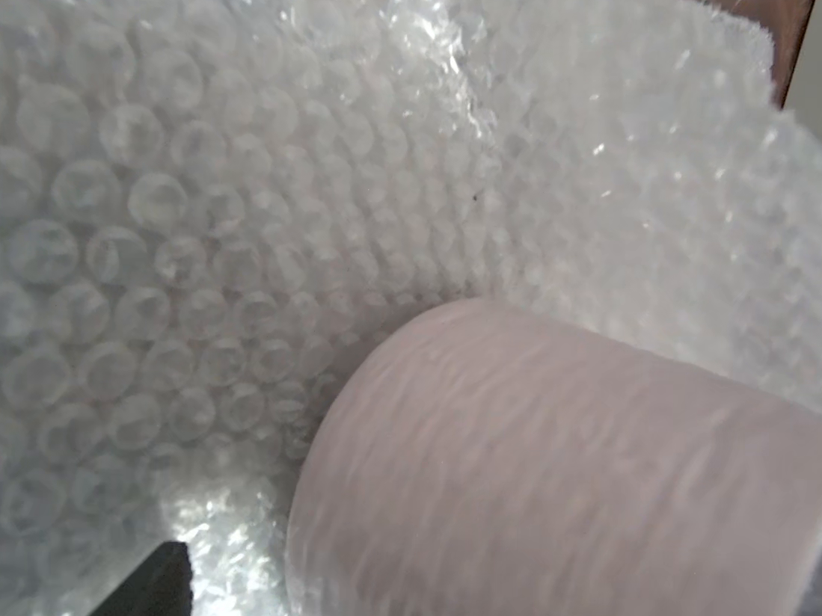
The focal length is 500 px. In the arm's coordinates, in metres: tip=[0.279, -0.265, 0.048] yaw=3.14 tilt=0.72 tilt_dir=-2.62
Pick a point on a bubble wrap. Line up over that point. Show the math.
Bubble wrap: at (119, 112)
Spot straight below the gripper: (298, 486)
Offset right in the image ≈ -0.034 m
Offset up in the image ≈ 0.079 m
Image right, in the arm's axes = (cos(yaw), sin(yaw)) = (cos(3.14), sin(3.14)) = (-1.000, 0.002)
Image up, in the arm's axes = (-sin(yaw), cos(yaw)) = (-0.002, -1.000)
Move = offset right × image right + offset up × image up = -0.034 × (-1.000, 0.002) + 0.079 × (-0.002, -1.000) = (0.034, -0.079) m
Goal = tip + move = (0.279, -0.265) + (0.034, -0.079) = (0.313, -0.344) m
Distance to move = √(0.034² + (-0.079)²) = 0.086 m
Lined up already (within 0.02 m)? 0.086 ≥ 0.02, so no
